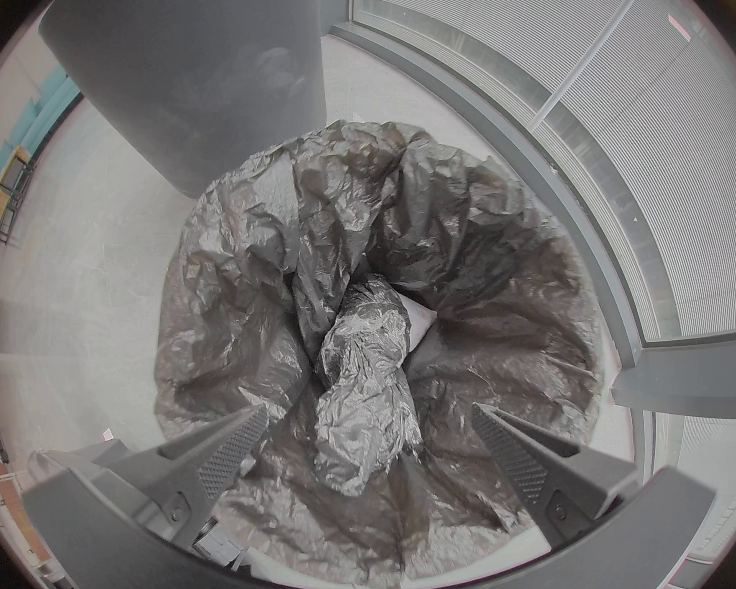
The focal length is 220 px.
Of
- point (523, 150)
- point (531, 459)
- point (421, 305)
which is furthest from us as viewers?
point (523, 150)

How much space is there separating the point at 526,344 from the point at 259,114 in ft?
1.104

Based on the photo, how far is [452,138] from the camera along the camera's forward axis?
0.407 metres

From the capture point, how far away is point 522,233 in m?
0.105

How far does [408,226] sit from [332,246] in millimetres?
49

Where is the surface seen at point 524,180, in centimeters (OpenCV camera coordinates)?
(36.1, -26.3, 40.2)

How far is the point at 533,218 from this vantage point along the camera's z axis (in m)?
0.098

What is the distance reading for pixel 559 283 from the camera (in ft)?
0.344

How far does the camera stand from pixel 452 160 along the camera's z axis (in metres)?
0.098

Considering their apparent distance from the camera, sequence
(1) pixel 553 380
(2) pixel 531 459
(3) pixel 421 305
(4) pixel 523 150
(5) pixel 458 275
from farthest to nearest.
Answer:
(4) pixel 523 150 → (3) pixel 421 305 → (5) pixel 458 275 → (1) pixel 553 380 → (2) pixel 531 459

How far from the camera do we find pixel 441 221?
0.125 meters

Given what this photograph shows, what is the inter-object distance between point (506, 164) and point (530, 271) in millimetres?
464

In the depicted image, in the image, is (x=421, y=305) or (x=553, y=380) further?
(x=421, y=305)

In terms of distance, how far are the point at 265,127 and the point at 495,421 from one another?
1.094 ft

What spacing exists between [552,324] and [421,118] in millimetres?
521

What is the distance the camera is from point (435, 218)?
0.124m

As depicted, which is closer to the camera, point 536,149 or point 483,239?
point 483,239

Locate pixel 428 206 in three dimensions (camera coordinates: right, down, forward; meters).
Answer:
(0.035, -0.050, 0.118)

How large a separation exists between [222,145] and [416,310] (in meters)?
0.297

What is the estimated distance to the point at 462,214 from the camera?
0.379ft

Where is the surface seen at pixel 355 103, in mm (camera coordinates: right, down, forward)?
(-27, -446, 408)

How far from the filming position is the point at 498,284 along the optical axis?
140 mm
